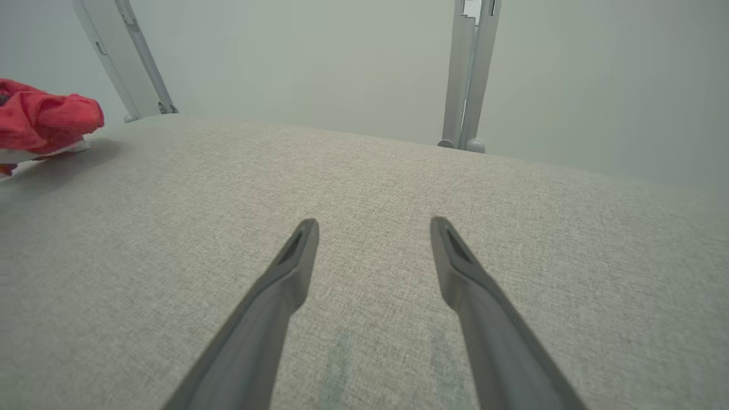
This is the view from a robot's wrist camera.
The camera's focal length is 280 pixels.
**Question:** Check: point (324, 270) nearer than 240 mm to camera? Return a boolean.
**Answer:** true

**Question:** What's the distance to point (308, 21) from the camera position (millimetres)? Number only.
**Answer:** 571

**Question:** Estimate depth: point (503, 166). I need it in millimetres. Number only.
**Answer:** 257

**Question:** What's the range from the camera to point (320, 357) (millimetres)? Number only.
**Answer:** 127

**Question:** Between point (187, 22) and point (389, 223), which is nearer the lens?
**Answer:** point (389, 223)

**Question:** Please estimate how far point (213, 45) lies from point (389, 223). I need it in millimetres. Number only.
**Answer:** 774

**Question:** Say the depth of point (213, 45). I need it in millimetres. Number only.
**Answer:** 709

